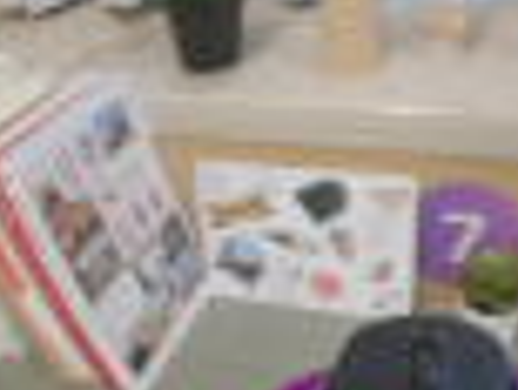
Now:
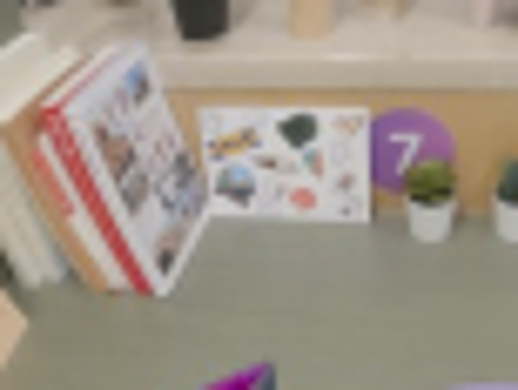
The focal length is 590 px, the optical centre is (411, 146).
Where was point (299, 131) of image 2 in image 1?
[323, 202]
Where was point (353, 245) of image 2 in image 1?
hidden
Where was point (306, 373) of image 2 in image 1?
out of view
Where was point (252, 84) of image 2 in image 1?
[265, 136]
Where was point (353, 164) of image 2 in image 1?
[392, 249]
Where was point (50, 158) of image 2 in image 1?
out of view
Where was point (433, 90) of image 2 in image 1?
[507, 160]
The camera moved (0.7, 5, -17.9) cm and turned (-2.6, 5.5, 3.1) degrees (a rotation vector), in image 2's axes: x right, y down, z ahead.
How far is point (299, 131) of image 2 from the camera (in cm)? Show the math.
In image 1: (323, 202)
Lens distortion: small
Corrected for the turn = (323, 202) rotated by (2.6, -5.5, -3.1) degrees = (267, 182)
Parallax in y = 182 - 131 = 51 px
Pixels from centre = 182 - 146 = 36 px
Depth = (focal length * move down - pixels from centre * move ahead) / parallax = (590 * 5 - 36 * (-17.9)) / 51 = (2950 - (-644.4)) / 51 = 3594.4 / 51 = 70.5 cm
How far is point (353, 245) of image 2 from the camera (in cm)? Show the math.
In image 1: hidden, so can't triangulate
Estimated depth ≈ 70.3 cm
